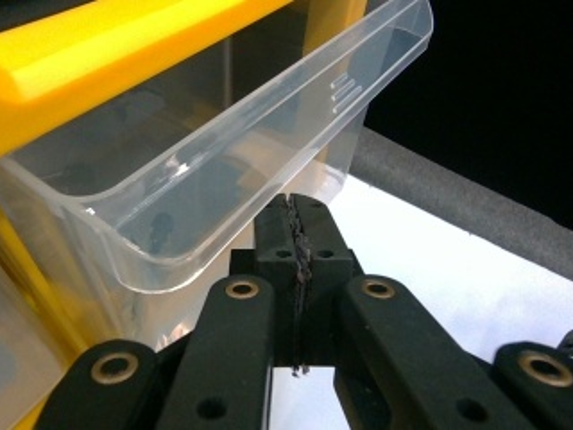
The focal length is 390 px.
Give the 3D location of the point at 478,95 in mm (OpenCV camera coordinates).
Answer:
(536, -334, 1137)

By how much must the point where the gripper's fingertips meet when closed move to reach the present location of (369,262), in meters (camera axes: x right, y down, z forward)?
(0.088, 0.043, 0.307)

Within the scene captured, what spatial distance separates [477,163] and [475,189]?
0.10 meters

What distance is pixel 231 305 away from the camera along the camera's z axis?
0.230 feet

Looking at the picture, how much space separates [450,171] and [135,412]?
1.43m

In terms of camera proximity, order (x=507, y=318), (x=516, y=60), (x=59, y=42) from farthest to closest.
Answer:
(x=516, y=60) > (x=507, y=318) > (x=59, y=42)

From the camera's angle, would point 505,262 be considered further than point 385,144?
No

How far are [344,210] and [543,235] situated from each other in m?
1.05

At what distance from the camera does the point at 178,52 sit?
0.07 m

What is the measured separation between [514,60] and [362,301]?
1182 mm

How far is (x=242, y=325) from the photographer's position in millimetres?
65

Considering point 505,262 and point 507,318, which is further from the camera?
point 505,262

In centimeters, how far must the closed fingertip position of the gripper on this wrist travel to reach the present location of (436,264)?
35.9

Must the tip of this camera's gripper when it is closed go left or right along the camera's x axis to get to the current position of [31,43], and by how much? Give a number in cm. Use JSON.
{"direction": "left", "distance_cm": 3.8}

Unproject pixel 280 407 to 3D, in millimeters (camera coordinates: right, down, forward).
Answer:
(-6, 156, 314)

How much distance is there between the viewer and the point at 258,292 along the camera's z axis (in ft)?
0.24

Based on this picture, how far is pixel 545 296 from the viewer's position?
418 millimetres

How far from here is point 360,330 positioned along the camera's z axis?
6.9cm

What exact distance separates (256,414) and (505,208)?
1.42 m

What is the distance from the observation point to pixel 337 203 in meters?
0.47

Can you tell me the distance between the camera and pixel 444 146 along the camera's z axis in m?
1.30

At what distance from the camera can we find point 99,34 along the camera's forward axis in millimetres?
61

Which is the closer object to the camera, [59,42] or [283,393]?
[59,42]

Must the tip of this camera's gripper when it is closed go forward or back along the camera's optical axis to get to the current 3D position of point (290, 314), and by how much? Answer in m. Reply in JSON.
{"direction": "back", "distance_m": 0.028}

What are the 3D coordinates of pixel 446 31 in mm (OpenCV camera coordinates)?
(428, -494, 1083)

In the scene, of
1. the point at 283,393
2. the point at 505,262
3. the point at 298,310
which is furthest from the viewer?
the point at 505,262

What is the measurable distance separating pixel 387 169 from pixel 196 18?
4.618 ft
